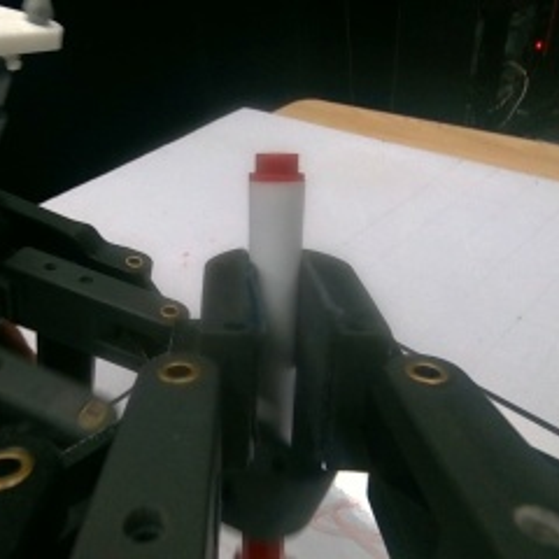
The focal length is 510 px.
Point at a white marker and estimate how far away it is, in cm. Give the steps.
Location: (276, 178)
Edge pixels: (277, 154), (277, 432)
Apparent span = 432 - 154 = 278 px
Physical span ≈ 5.3 cm
Distance = focal length · physical span / apparent span = 510 · 5.3 / 278 = 9.7 cm
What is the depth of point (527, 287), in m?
0.288
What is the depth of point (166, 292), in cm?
34.0
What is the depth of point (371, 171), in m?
0.428
